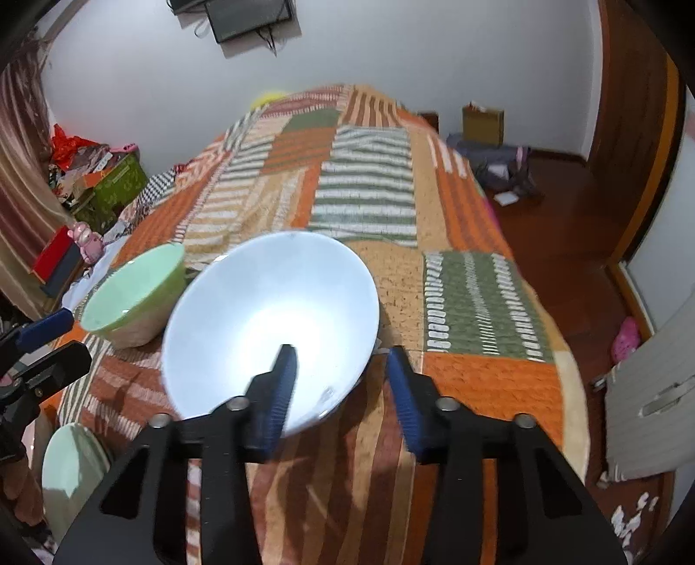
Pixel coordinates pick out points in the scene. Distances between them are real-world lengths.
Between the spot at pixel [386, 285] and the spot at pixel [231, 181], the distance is 34 cm.
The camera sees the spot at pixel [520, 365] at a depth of 14 cm.
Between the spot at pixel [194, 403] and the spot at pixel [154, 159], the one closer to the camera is the spot at pixel [194, 403].
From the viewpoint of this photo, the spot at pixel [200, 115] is 116 cm away.
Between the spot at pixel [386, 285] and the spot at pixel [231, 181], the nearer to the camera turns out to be the spot at pixel [386, 285].
